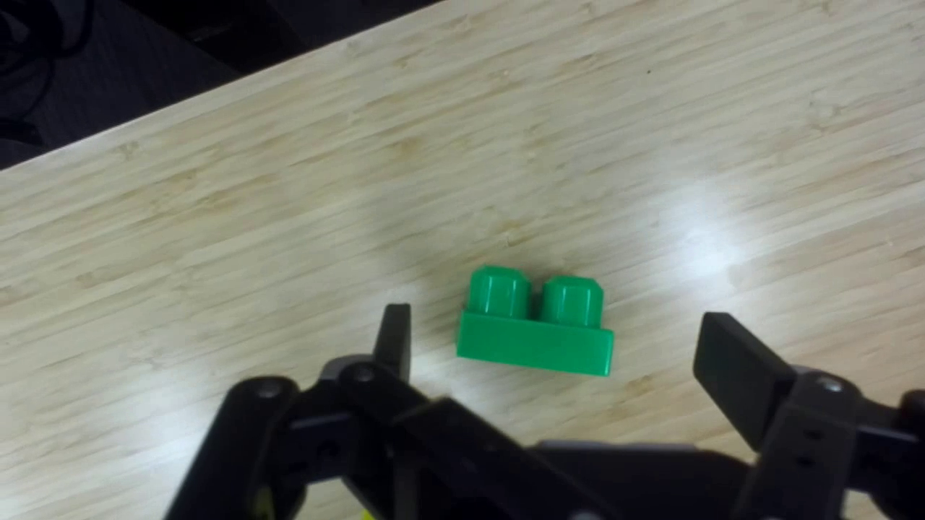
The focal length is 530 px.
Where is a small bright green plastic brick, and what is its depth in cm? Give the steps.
Pixel: (553, 341)
Endpoints: (465, 310), (599, 328)
Size in pixels = sqrt((599 - 465)^2 + (328 - 310)^2) = 135 px
Real size: about 6.0 cm
Depth = focal length * real size / size in pixels = 530 * 6.0 / 135 = 23.6 cm
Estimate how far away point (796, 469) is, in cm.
8.3
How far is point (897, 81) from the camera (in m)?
0.247
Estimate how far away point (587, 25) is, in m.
0.241
